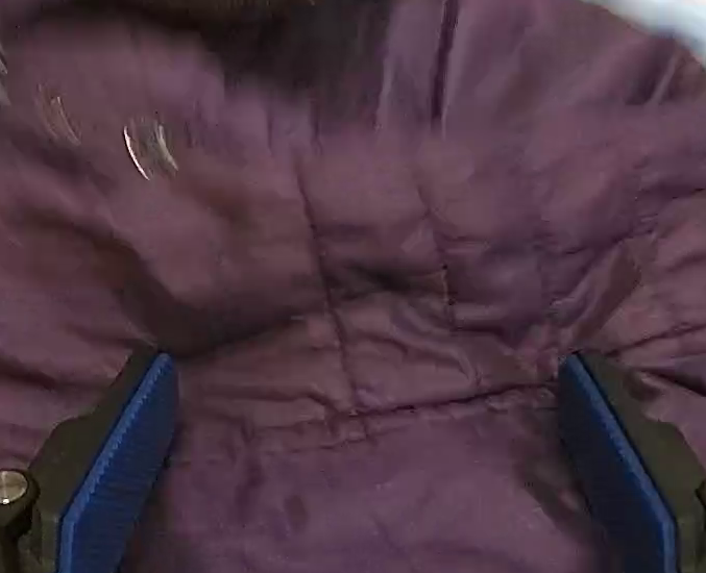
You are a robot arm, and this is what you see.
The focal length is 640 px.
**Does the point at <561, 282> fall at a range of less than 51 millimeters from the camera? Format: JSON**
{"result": false}

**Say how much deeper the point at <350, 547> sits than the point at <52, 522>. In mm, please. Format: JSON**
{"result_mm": 37}

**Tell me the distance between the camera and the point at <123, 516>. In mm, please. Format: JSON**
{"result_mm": 86}

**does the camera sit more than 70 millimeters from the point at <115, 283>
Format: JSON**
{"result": true}

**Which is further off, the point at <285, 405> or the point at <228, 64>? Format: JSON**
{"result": "point at <228, 64>"}

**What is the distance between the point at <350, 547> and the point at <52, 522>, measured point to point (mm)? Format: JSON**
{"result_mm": 54}

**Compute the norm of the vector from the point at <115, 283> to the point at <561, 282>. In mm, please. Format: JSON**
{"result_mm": 91}

